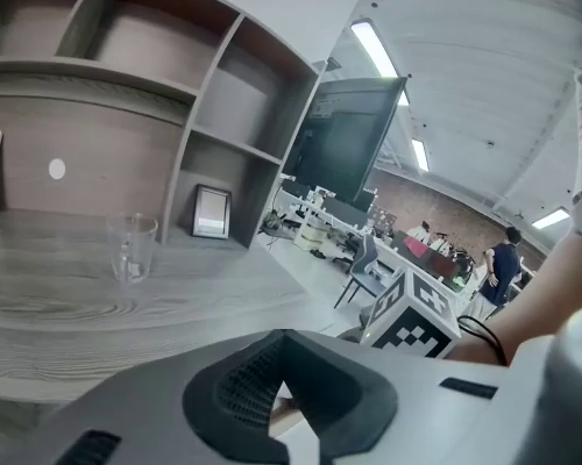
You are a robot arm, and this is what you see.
Q1. the depth at the surface at (x=316, y=285) (centimetres)? Leave out the unit.
A1. 216.7

Q2. How far away from the viewer does the surface at (x=316, y=290) sit (centimetres)? Leave out the unit.
A2. 205.5

Q3. How far does the camera sit from the surface at (x=200, y=266) (centimetres)? Leave out the unit.
A3. 35.5

Q4. Compared with the surface at (x=329, y=221), is the surface at (x=205, y=358) closer to the camera? Return a boolean.
A4. true

Q5. So how far is the surface at (x=278, y=172) from the surface at (x=200, y=266) (centimetres)? Leave out the unit.
A5. 32.4

Q6. What distance is there between the surface at (x=316, y=285) and the surface at (x=316, y=290) (centimetres)? Leave out the unit.
A6. 11.6

